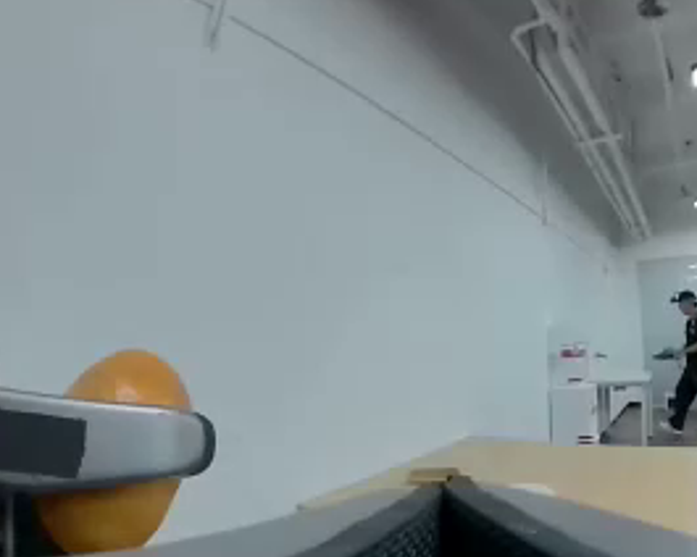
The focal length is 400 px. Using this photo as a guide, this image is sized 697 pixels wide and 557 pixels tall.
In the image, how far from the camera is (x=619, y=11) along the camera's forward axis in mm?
2091

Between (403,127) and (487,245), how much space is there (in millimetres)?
800

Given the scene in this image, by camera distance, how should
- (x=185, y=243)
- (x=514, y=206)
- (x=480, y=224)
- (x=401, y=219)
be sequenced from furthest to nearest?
(x=514, y=206) > (x=480, y=224) > (x=401, y=219) > (x=185, y=243)

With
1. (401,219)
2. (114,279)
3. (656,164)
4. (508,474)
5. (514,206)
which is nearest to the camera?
(114,279)

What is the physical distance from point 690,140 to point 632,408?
12.730ft

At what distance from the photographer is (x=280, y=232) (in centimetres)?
110.8

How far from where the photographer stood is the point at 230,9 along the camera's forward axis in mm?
1029

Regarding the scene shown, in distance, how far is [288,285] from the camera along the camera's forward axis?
1111 millimetres

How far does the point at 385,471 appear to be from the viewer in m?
1.280

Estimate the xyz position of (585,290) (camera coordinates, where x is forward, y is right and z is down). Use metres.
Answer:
(3.340, 2.238, 0.114)

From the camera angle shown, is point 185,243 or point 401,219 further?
point 401,219

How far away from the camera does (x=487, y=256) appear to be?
1.968m

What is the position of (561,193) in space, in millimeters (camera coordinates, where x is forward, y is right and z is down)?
(3086, 1827, -769)

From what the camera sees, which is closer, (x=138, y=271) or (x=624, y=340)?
(x=138, y=271)

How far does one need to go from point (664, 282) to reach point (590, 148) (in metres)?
3.239

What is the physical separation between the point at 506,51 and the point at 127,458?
3.166 m

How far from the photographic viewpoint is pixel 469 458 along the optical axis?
1.352m

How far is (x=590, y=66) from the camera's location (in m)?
2.146

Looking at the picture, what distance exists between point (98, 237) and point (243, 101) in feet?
1.715

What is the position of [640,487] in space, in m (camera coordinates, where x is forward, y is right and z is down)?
(0.832, 0.781, 0.600)

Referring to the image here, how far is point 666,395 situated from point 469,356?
15.393ft

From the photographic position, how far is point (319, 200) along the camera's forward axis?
1219 millimetres

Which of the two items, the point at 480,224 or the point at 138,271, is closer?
the point at 138,271
